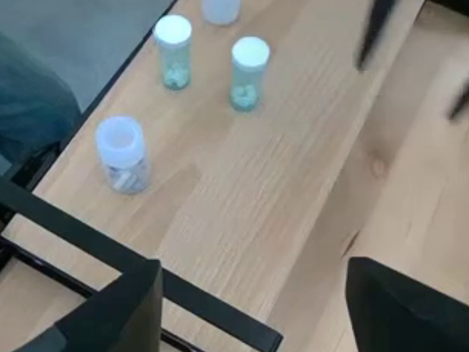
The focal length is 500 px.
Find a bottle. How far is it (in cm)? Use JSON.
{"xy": [119, 129], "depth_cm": 32.7}
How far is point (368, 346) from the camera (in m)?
0.099
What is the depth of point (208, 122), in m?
0.403
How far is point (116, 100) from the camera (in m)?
0.407
